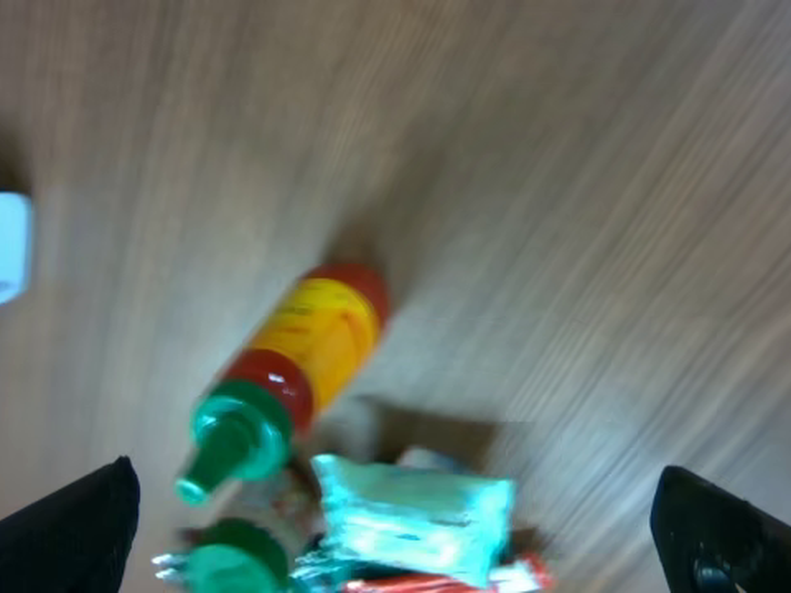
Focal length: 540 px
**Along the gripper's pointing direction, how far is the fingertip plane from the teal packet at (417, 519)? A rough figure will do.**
16 cm

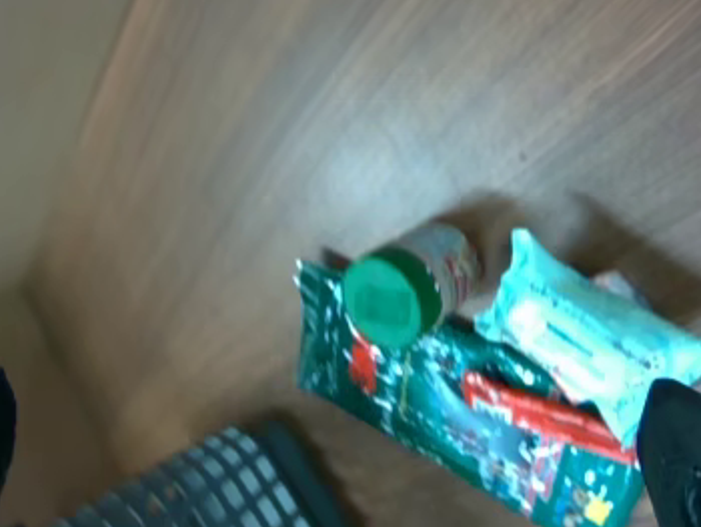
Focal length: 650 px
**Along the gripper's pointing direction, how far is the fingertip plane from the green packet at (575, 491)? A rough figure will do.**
24 cm

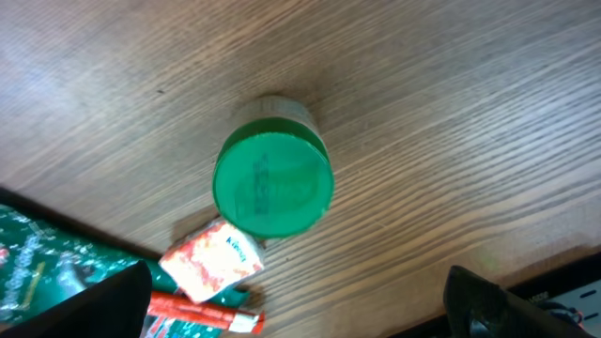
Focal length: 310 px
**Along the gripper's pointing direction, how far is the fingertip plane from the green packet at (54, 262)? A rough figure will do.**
13 cm

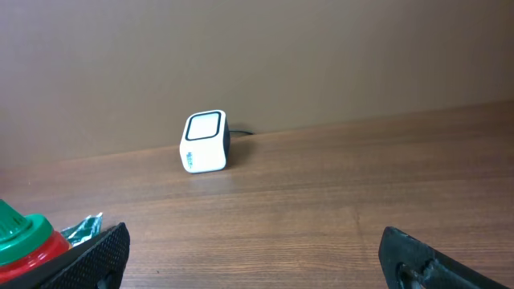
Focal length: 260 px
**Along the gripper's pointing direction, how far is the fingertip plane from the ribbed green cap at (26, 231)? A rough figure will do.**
12 cm

